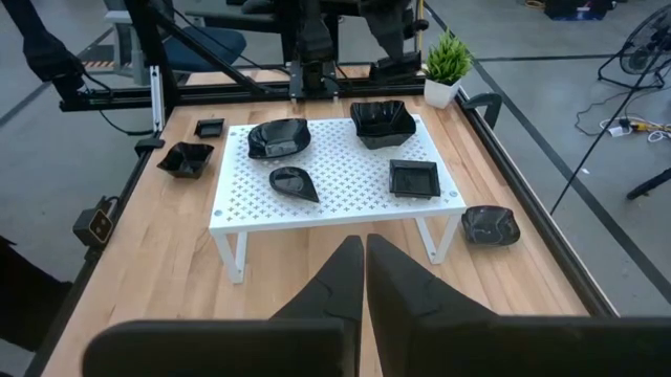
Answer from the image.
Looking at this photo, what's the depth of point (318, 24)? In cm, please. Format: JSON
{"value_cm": 76.3}
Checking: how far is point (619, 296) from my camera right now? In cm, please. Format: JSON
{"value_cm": 137.9}
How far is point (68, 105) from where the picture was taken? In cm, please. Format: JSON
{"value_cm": 83.4}
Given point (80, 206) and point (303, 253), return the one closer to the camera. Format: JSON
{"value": "point (303, 253)"}
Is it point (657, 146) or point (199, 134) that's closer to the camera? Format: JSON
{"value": "point (199, 134)"}
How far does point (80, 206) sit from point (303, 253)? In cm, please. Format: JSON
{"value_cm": 168.4}
